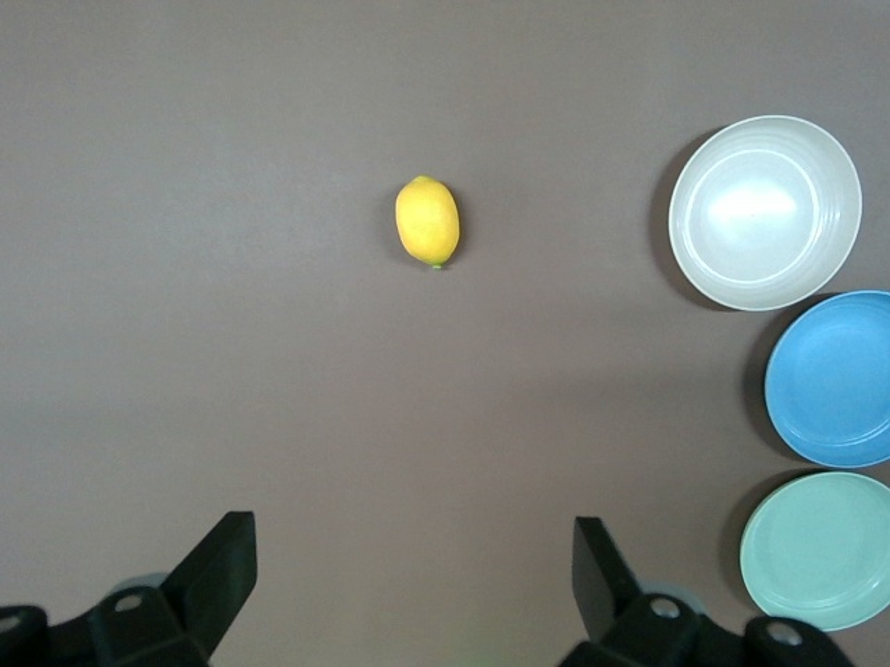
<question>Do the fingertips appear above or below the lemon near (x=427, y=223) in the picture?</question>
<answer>below</answer>
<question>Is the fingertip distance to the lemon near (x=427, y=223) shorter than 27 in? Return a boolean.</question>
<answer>true</answer>
